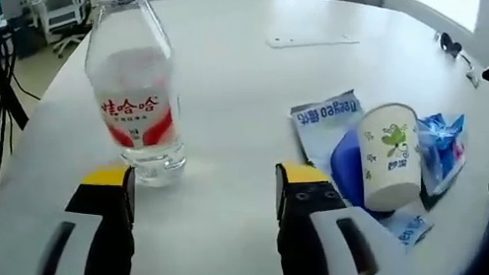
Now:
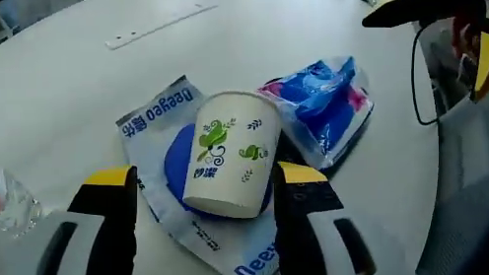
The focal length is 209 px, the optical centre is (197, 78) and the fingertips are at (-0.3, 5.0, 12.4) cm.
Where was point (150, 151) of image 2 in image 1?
[322, 142]
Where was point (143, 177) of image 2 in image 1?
[314, 162]
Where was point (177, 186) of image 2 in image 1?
[344, 177]
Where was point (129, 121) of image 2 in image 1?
[304, 111]
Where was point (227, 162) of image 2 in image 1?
[410, 156]
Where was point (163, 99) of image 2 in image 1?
[336, 102]
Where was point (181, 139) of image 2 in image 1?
[347, 140]
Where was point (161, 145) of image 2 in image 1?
[330, 140]
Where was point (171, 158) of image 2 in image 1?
[338, 153]
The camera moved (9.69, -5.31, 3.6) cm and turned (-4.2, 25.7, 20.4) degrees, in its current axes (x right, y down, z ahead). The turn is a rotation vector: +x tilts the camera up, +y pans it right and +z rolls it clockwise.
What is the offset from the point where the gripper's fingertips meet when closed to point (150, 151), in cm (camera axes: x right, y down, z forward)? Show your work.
Match in image 1: (322, 142)
Lens distortion: too large to triangulate
Depth ≈ 19.5 cm
Right of the camera ≈ -4.7 cm
Down from the camera ≈ 7.2 cm
Offset = (right, down, depth) - fingertips = (-4.7, 7.2, 19.5) - (-0.3, 5.0, 12.4) = (-4.4, 2.2, 7.1) cm
Would closing now pinch that exact spot? no
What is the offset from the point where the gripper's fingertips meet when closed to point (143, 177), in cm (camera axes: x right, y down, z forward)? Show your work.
Match in image 1: (314, 162)
Lens distortion: too large to triangulate
Depth ≈ 17.2 cm
Right of the camera ≈ -5.0 cm
Down from the camera ≈ 9.1 cm
Offset = (right, down, depth) - fingertips = (-5.0, 9.1, 17.2) - (-0.3, 5.0, 12.4) = (-4.7, 4.1, 4.8) cm
Would closing now pinch that exact spot? no
